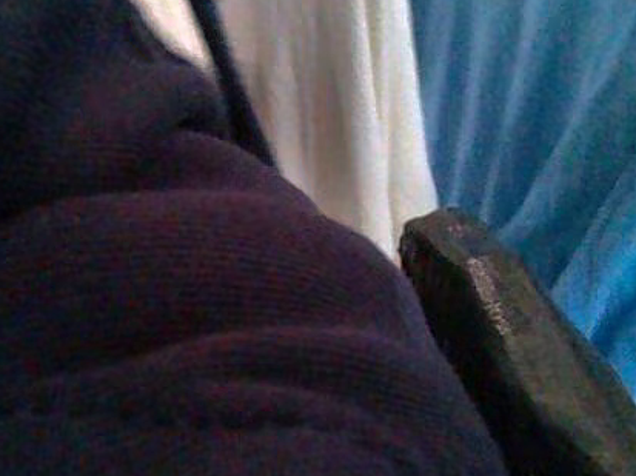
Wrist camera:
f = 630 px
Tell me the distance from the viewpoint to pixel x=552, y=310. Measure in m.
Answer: 0.072m
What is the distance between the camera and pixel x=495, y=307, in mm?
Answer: 72mm
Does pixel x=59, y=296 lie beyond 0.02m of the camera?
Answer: yep
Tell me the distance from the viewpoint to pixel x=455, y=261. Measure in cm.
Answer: 7.8cm
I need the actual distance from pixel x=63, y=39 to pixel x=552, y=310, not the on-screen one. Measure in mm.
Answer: 60mm
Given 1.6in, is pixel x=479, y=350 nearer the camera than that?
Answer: nope
